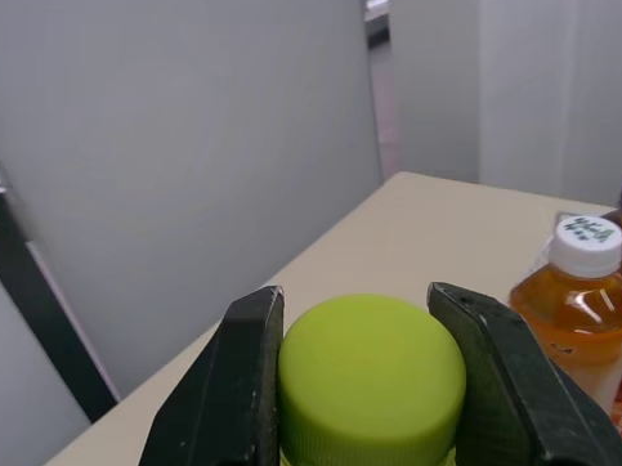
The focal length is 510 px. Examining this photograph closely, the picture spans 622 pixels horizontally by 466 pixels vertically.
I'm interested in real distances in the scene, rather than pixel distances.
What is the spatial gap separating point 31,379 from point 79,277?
0.141 meters

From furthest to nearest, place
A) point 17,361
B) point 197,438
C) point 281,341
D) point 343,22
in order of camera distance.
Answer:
point 343,22, point 17,361, point 281,341, point 197,438

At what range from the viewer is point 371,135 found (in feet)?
3.372

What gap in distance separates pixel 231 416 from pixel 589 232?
213 millimetres

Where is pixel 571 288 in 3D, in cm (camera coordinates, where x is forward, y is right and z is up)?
(23.1, 12.0, -2.6)

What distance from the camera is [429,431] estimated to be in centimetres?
7.0

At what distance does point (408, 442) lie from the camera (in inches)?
2.72

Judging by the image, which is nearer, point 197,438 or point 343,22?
point 197,438

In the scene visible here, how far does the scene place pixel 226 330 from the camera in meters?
0.076

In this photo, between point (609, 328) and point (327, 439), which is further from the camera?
point (609, 328)

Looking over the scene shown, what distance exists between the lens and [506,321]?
7.6 centimetres

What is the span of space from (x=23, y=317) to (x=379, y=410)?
0.645 meters

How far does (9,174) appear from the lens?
0.573m

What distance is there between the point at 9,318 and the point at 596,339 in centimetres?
62.2

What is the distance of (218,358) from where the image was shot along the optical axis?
0.229ft

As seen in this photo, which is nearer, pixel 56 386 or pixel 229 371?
pixel 229 371

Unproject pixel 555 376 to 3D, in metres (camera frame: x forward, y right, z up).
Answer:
(0.065, 0.032, -0.019)

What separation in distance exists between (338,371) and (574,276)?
189 millimetres

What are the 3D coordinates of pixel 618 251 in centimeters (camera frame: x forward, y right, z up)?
(21.8, 13.4, -0.8)

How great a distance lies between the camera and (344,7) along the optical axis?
876 mm

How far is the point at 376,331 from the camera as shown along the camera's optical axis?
0.274ft

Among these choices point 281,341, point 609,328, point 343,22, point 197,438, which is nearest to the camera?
point 197,438

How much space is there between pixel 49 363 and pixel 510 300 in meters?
0.604
